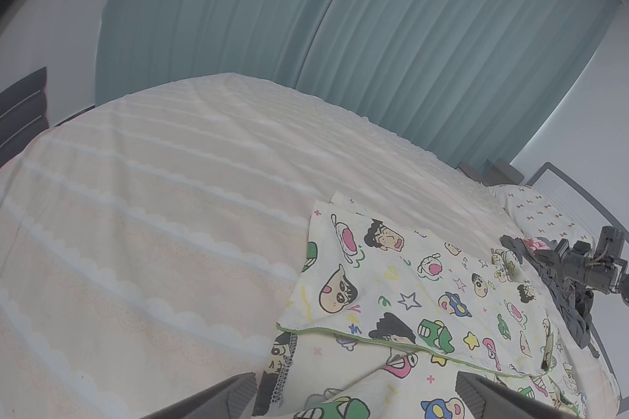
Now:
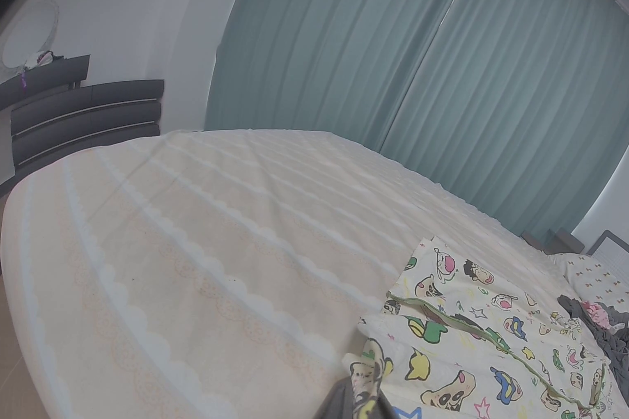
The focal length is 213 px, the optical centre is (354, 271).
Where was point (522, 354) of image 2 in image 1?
[464, 346]
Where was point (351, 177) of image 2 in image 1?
[243, 130]
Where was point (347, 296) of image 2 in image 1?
[218, 350]
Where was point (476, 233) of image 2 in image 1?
[408, 175]
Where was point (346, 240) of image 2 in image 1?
[218, 242]
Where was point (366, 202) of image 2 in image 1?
[258, 164]
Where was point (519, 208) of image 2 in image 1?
[455, 139]
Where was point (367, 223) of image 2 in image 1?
[254, 201]
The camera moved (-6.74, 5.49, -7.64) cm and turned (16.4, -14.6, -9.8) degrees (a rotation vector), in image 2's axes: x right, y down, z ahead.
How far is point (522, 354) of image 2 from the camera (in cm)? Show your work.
Match in image 1: (464, 346)
Lens distortion: too large to triangulate
Depth by eye ≈ 22.3 cm
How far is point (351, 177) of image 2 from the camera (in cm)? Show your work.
Match in image 1: (243, 130)
Lens distortion: too large to triangulate
Depth by eye ≈ 52.3 cm
